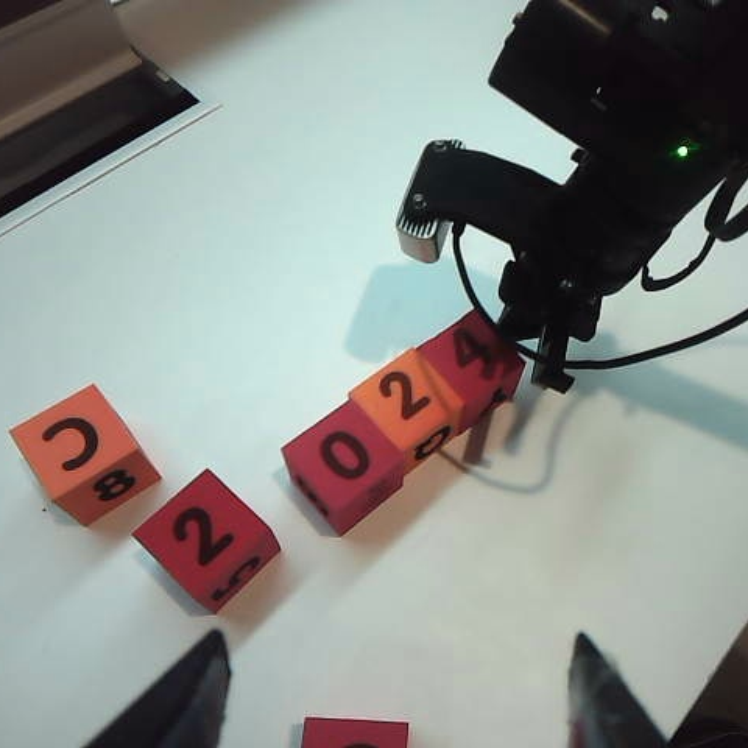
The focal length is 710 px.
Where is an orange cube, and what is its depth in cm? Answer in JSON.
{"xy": [77, 444], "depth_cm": 39.2}
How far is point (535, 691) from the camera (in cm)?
40.6
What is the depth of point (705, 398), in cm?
50.7
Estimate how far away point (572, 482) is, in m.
0.467
